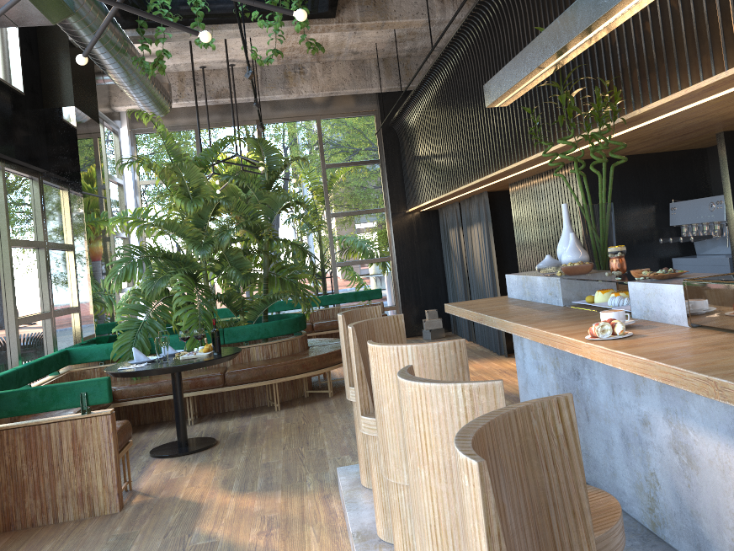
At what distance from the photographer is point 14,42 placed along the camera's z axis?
7137mm

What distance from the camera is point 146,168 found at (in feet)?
26.7

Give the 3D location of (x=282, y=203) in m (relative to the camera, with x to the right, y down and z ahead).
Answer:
(-0.94, -0.81, 8.42)

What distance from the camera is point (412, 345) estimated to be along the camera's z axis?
2.57m

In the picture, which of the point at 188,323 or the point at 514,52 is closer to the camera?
the point at 514,52

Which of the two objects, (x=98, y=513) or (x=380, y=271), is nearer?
(x=98, y=513)

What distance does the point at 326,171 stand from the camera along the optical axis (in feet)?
40.4

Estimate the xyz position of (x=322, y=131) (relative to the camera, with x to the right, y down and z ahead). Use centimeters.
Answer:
(-73, -239, 1230)

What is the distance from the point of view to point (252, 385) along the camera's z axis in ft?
24.5

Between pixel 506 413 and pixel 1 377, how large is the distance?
5527 mm

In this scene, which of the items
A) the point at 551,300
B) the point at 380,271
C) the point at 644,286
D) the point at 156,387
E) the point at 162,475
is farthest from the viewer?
the point at 380,271

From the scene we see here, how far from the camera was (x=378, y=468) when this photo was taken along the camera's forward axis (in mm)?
3460

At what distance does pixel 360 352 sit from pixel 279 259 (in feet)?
28.9

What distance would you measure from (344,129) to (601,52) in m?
8.22

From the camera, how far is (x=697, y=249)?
614 centimetres

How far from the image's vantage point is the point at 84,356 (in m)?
7.76

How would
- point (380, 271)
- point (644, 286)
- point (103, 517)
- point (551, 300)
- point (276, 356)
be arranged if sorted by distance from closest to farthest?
point (644, 286), point (551, 300), point (103, 517), point (276, 356), point (380, 271)

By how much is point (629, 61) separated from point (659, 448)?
2.15m

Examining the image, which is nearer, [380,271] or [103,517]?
[103,517]

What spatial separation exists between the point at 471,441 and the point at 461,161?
7165mm

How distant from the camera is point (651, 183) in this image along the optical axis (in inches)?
246

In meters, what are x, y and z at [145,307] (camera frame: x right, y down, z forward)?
(-2.27, 0.31, 8.00)

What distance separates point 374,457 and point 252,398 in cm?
466
